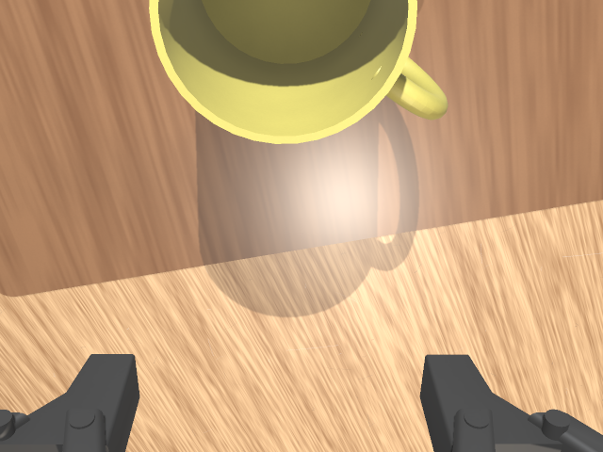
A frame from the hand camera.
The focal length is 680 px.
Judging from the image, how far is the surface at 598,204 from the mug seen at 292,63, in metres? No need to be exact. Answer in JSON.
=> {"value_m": 0.19}
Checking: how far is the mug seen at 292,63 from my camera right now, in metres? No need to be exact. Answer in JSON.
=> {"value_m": 0.34}
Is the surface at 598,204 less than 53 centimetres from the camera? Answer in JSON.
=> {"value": true}
